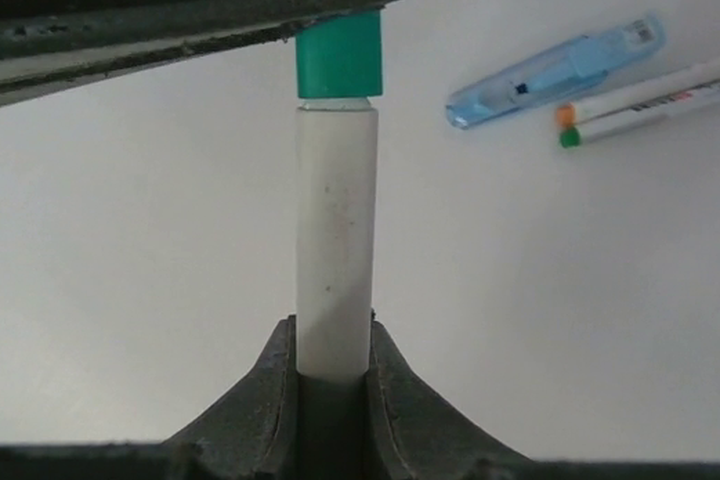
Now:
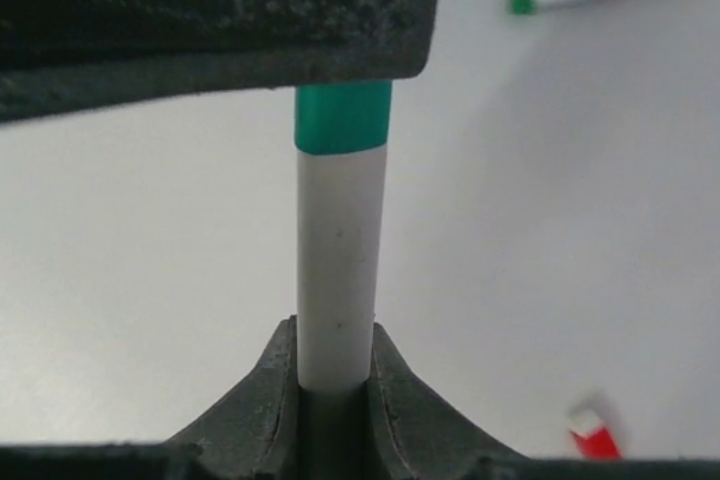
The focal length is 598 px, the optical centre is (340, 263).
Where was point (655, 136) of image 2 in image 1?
[715, 237]
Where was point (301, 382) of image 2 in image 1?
on the gripper
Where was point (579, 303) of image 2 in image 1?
[657, 397]
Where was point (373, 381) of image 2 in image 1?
on the gripper
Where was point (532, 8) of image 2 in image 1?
[580, 141]
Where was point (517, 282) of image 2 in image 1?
[592, 379]
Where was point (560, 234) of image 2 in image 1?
[630, 333]
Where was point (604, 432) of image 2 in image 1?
out of view
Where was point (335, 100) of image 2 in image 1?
moved
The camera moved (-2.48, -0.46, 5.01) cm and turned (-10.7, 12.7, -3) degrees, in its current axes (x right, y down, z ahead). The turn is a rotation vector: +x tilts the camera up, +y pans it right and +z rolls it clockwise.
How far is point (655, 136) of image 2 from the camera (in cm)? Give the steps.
In image 1: (715, 237)
Lens distortion: small
With the camera's turn undone = (715, 237) rotated by (10.7, -12.7, 3) degrees = (560, 146)
Parallax in x = 560 - 655 = -95 px
Pixels from centre = 560 - 340 = 220 px
Depth = (focal length × move right - pixels from centre × move ahead) / parallax = (598 × (-2.48) - 220 × 5.01) / (-95) = (-1483.04 - 1102.2) / (-95) = -2585.24 / (-95) = 27.2 cm
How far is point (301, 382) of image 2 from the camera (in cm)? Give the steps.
In image 1: it moves with the camera, so can't triangulate
Estimated depth ≈ 10.4 cm
